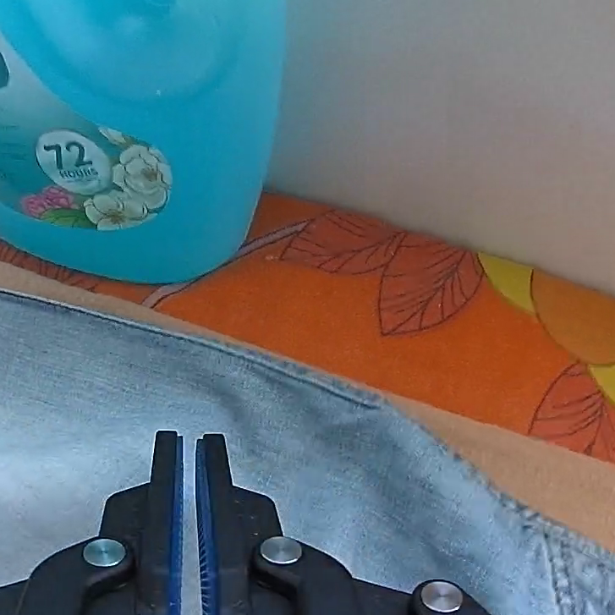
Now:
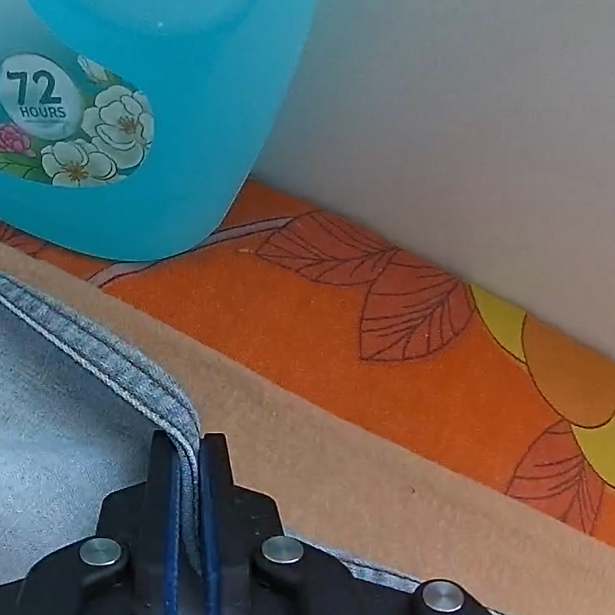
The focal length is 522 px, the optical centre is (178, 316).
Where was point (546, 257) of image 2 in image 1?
[536, 216]
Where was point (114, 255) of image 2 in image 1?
[160, 279]
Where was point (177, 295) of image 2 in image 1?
[216, 304]
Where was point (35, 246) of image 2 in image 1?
[91, 282]
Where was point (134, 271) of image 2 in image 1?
[179, 290]
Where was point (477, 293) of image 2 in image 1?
[485, 261]
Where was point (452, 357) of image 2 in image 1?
[465, 320]
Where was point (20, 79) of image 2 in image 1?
[55, 150]
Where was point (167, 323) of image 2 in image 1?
[210, 329]
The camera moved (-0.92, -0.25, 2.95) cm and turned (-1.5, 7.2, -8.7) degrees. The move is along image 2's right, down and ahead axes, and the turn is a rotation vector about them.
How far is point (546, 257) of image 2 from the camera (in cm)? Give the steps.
In image 1: (536, 216)
Lens distortion: too large to triangulate
Depth ≈ 14.9 cm
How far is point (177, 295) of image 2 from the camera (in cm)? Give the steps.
In image 1: (216, 304)
Lens distortion: small
Without the rotation = (216, 304) rotated by (1.5, -7.2, 8.7) degrees = (153, 291)
Disparity in x = 153 - 177 = -24 px
Pixels from centre = 153 - 178 = -25 px
Depth = (focal length × move right - pixels from centre × move ahead) / disparity = (522 × (-0.92) - (-25) × 2.95) / (-24) = (-480.24 - (-73.75)) / (-24) = -406.49 / (-24) = 16.9 cm
